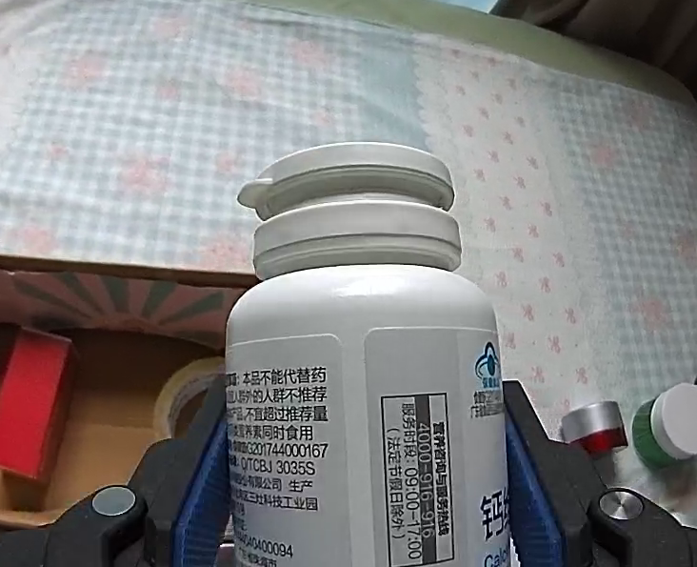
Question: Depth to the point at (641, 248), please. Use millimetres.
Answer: 595 mm

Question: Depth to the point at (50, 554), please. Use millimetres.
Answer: 64 mm

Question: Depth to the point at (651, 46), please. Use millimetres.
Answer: 801 mm

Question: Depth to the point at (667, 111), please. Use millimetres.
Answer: 721 mm

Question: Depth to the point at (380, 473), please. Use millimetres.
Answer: 76 mm

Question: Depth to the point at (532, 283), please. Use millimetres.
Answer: 543 mm

